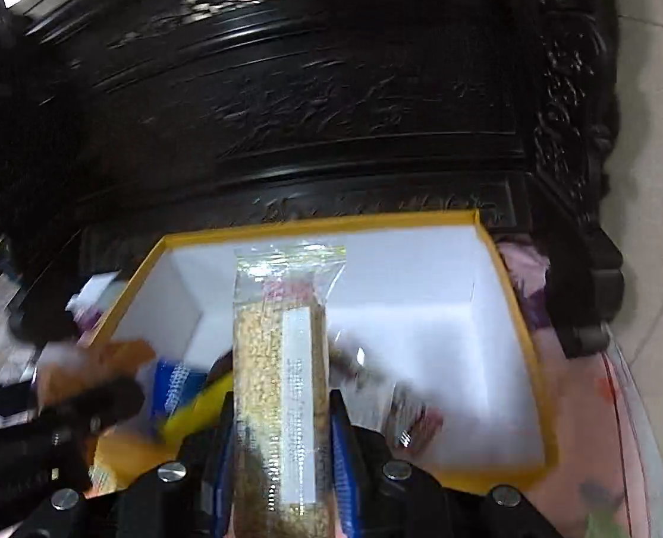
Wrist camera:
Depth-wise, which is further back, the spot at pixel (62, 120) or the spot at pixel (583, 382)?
The spot at pixel (62, 120).

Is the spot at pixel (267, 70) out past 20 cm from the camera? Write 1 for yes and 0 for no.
1

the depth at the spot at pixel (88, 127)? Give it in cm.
Approximately 37.6 cm.

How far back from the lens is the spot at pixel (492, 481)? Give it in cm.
Approximately 14.2 cm.

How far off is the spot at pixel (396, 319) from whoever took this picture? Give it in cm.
Approximately 38.0 cm.

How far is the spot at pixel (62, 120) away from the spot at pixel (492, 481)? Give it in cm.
Approximately 57.3 cm.

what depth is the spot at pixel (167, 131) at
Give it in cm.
Approximately 39.0 cm.

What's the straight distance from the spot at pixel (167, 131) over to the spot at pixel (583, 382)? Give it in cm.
Approximately 53.1 cm.

